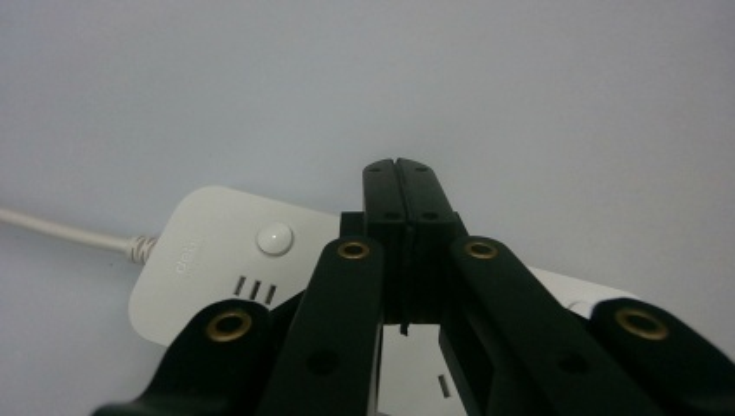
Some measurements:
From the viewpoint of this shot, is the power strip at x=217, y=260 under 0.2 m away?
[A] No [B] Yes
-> [B]
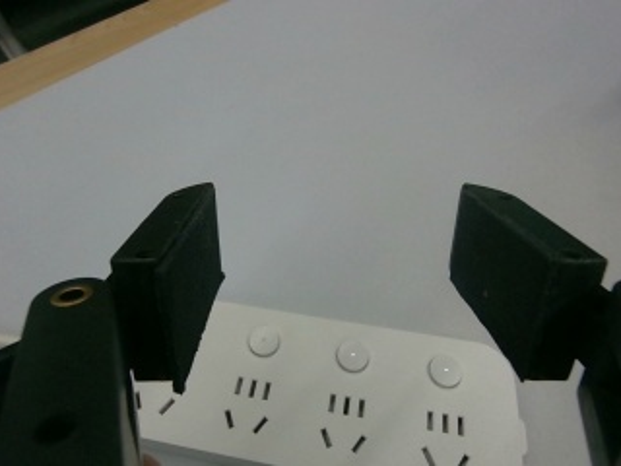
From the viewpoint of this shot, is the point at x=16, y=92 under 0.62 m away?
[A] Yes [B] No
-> [A]
